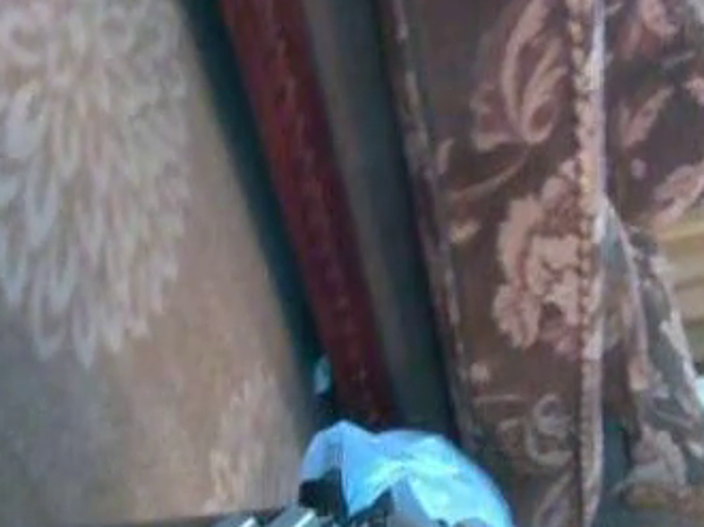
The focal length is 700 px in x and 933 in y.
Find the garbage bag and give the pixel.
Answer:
[400, 472]

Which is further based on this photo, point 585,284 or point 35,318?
point 585,284

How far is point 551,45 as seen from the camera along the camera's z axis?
69.6cm

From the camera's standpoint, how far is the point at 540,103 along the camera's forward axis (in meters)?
0.725

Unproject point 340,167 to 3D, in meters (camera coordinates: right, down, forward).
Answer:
(-0.017, -0.089, 0.862)

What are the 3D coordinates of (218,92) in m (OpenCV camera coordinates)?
(-0.176, -0.167, 0.896)

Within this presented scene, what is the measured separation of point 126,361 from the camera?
632 millimetres

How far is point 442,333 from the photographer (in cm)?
90.2

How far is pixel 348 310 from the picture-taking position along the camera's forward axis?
977 millimetres

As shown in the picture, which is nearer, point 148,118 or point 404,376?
point 148,118

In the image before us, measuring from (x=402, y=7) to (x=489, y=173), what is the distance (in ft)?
0.569

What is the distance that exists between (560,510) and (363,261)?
1.488ft

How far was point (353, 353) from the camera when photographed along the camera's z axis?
102.3cm

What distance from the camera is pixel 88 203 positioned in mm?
597

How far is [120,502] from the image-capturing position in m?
0.604

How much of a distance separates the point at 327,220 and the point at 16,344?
0.462 m

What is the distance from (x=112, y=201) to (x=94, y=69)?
9.2 cm

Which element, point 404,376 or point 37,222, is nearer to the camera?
point 37,222
